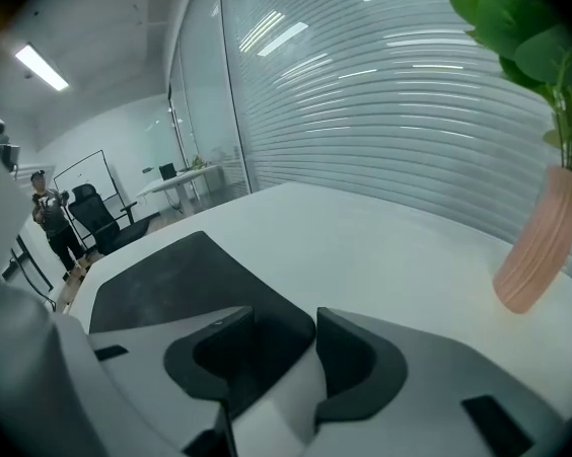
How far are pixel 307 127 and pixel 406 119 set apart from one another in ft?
0.831

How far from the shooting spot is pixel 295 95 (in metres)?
0.361

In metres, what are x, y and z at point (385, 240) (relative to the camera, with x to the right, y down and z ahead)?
(0.138, 0.016, 0.189)

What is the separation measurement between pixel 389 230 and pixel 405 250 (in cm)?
4.9

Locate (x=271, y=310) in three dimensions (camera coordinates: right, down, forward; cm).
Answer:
(-1.3, 7.3, 12.6)

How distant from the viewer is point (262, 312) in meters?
0.125

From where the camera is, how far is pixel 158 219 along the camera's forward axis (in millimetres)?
2888

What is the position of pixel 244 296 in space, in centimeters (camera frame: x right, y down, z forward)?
(-4.1, 6.8, 14.3)

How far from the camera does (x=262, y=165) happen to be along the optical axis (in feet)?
2.108

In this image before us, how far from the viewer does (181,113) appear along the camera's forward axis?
5.116 ft

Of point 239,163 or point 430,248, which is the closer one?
point 430,248

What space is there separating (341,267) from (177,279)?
0.672 ft

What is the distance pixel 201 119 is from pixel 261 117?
35.89 inches

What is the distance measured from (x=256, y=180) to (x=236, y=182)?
257 millimetres

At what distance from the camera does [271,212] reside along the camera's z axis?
1.042ft

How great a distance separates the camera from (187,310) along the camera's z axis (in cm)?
13.1

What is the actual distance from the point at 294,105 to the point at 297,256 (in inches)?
17.31

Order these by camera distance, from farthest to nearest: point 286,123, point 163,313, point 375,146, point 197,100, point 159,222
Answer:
point 159,222 > point 197,100 > point 286,123 > point 375,146 > point 163,313

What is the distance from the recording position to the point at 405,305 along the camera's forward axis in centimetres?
10.8

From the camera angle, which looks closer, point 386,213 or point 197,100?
point 386,213

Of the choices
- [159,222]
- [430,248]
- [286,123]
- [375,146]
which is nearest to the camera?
[430,248]

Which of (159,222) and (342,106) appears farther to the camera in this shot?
(159,222)

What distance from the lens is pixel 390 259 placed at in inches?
6.23
